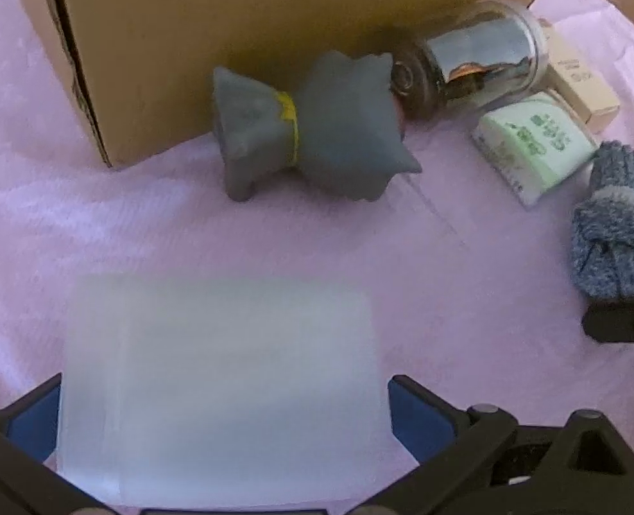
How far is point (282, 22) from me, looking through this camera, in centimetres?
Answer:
About 15.7 cm.
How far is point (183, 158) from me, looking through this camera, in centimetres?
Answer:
About 18.4 cm.
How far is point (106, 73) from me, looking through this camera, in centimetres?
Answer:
About 13.4 cm.
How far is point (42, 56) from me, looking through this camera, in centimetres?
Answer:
About 20.0 cm.
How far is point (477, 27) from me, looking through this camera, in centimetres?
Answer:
About 19.7 cm.
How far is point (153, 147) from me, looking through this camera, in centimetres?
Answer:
About 17.8 cm.
